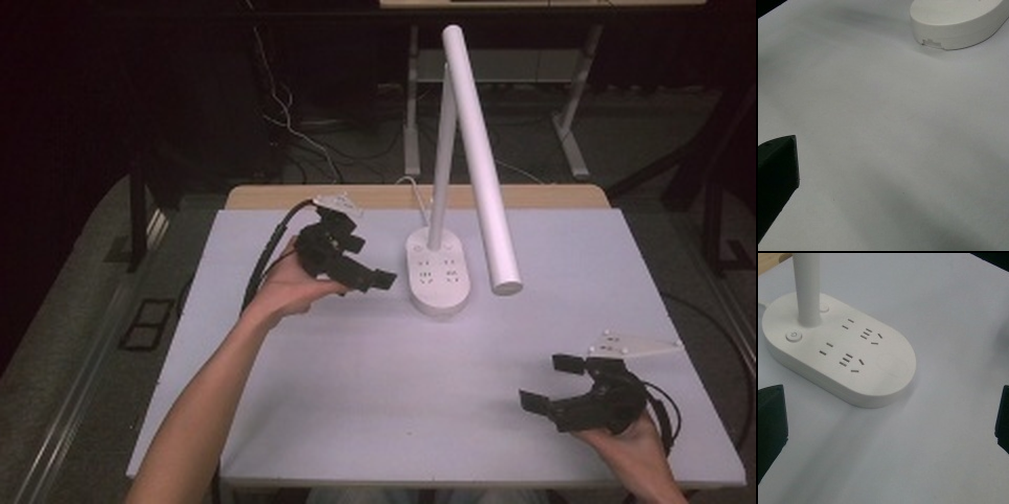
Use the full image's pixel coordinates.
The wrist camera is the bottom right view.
depth of the round power button at (793, 336): 0.231 meters
depth reading for the lamp post at (807, 285): 0.201 meters
the round power button at (793, 336) to the lamp post at (807, 285) dist: 0.056 meters
